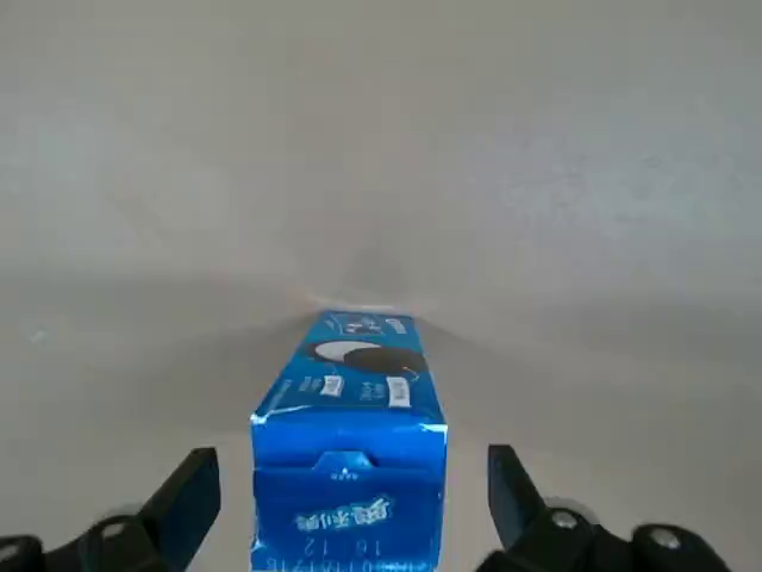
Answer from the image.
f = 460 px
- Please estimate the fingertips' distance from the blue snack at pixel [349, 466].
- About 1.4 centimeters straight-line.
